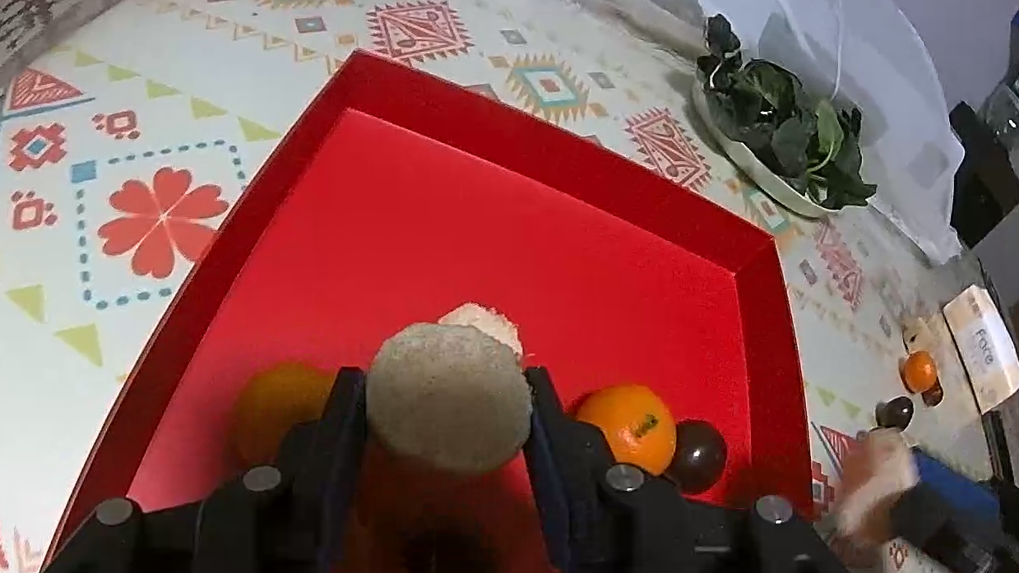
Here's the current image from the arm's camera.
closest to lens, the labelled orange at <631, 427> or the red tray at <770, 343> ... The labelled orange
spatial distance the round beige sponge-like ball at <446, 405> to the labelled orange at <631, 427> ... 80mm
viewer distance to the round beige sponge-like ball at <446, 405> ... 96mm
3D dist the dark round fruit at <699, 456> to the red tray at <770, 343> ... 87mm
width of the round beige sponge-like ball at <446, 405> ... 33mm
